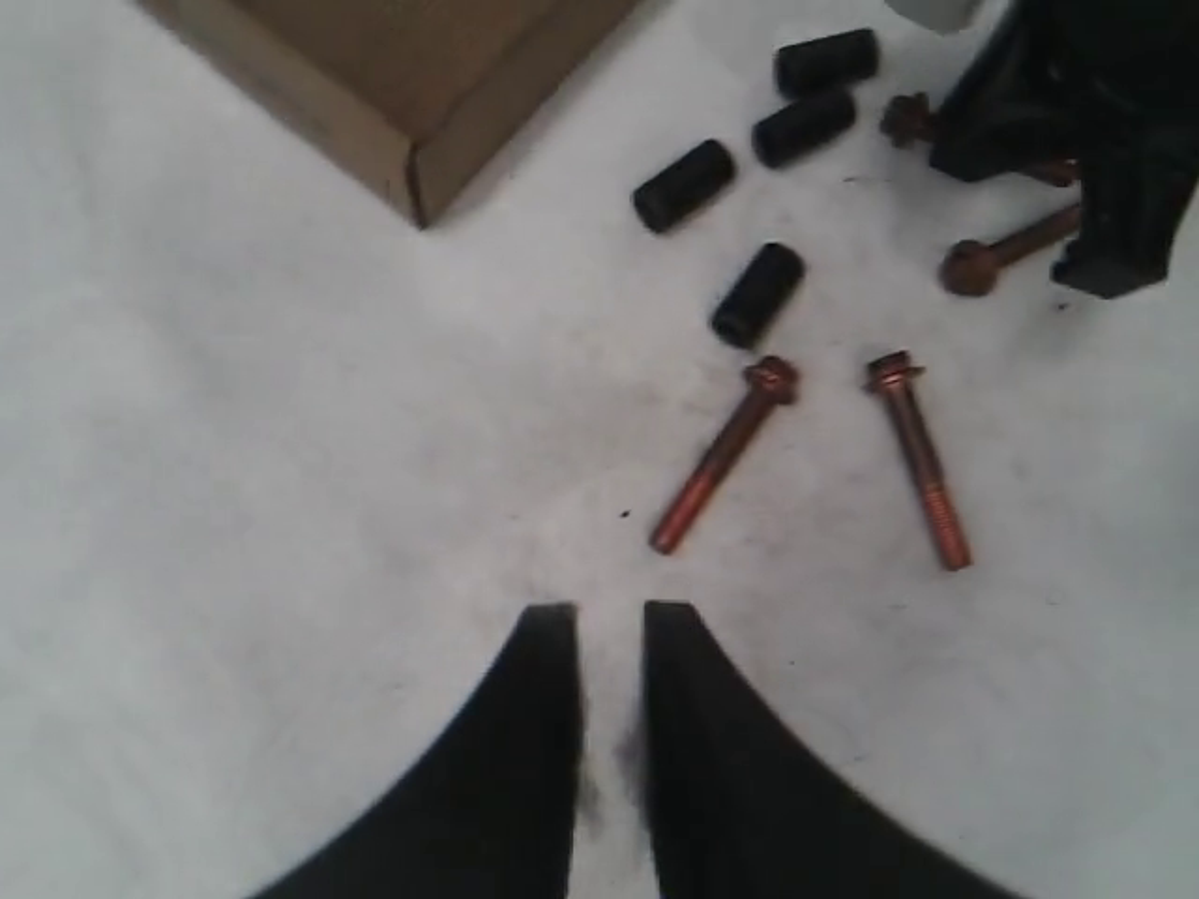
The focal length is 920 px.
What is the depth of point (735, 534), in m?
0.297
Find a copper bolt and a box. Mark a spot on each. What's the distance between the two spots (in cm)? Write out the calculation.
Copper bolt: at (772, 379), depth: about 29.2 cm
Box: at (409, 88), depth: about 31.6 cm
Gap across the image: about 15.5 cm
Depth gap = 31.6 - 29.2 = 2.4 cm
Straight-line distance = sqrt(gap across the image^2 + depth gap^2) = sqrt(15.5^2 + 2.4^2) = 15.7 cm
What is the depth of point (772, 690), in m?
0.288
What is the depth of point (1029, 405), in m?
0.312
